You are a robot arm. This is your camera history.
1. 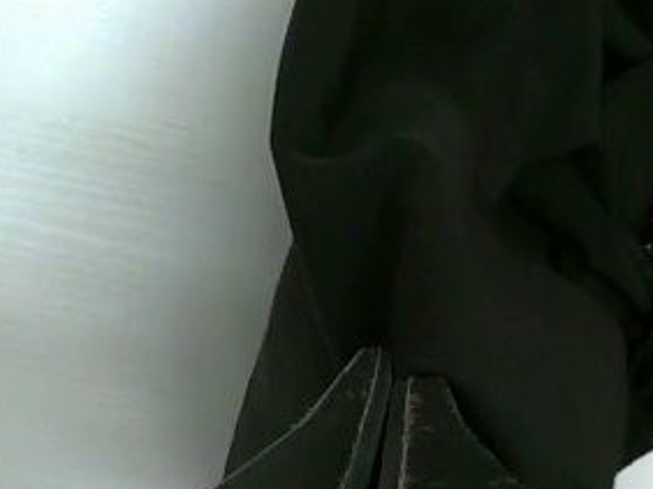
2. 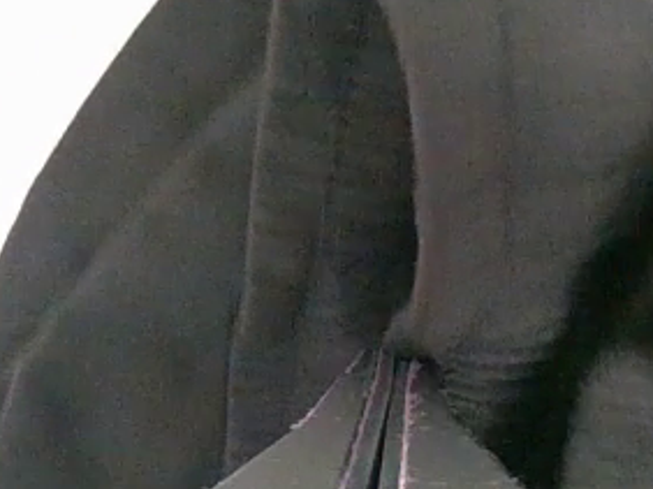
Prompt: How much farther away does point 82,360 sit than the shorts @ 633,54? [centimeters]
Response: 3.7 cm

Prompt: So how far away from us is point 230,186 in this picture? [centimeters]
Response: 14.8 cm

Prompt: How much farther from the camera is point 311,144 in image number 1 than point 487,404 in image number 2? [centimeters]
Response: 18.1 cm

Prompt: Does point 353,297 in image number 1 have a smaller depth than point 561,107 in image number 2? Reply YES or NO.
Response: NO

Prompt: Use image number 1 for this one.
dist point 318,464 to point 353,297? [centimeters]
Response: 21.0 cm

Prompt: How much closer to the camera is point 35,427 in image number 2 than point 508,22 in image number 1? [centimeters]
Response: 17.4 cm

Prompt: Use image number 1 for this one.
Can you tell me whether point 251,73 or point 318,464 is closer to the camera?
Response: point 318,464

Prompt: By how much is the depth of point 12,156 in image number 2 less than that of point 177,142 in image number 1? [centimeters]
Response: 20.1 cm

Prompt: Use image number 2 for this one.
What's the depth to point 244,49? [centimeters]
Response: 13.7 cm

